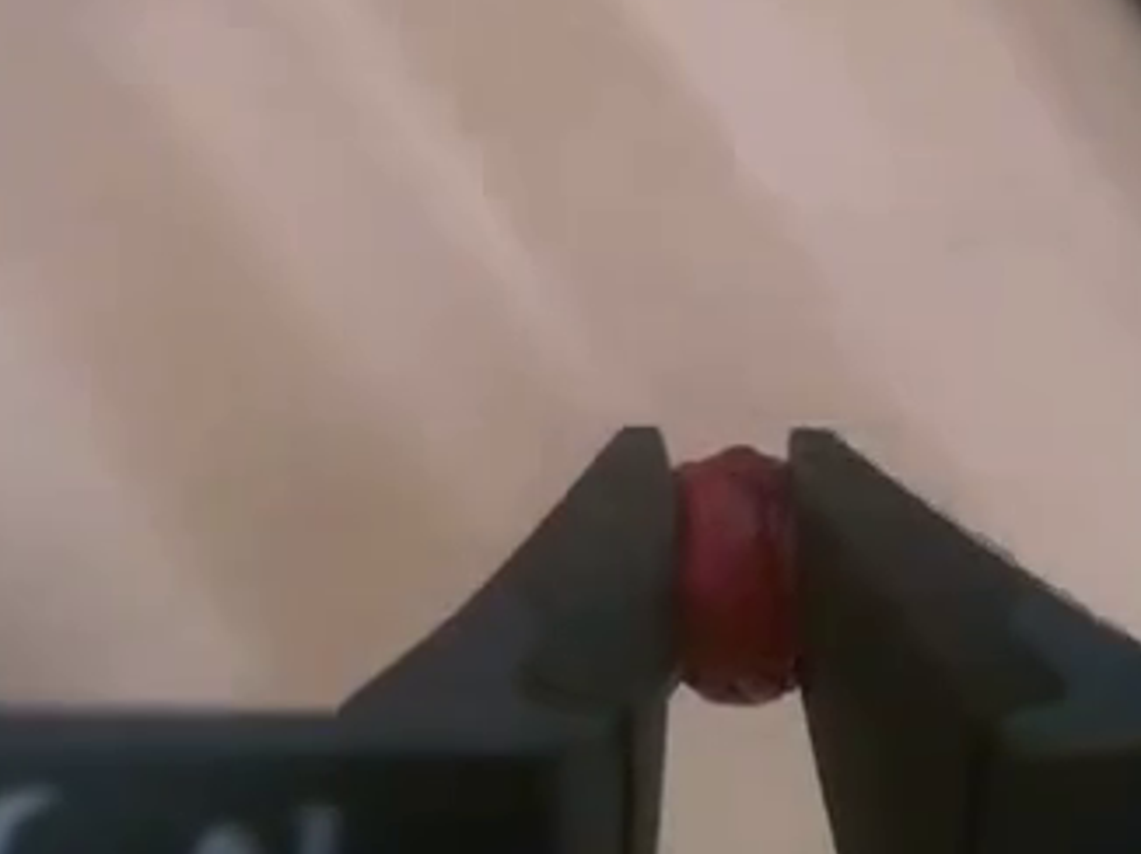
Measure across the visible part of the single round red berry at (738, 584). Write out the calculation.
Real size ≈ 2.2 cm
Endpoints: (738, 449), (738, 701)
Apparent size = 701 - 449 = 252 px
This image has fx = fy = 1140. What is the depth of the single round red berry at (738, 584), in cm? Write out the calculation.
Depth = focal length × real size / apparent size = 1140 × 2.2 / 252 = 10.0 cm
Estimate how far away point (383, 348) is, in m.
0.242
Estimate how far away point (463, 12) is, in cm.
24.9
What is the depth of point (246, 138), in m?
0.242
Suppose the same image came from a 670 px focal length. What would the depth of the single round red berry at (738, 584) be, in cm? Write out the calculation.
Depth = focal length × real size / apparent size = 670 × 2.2 / 252 = 5.8 cm
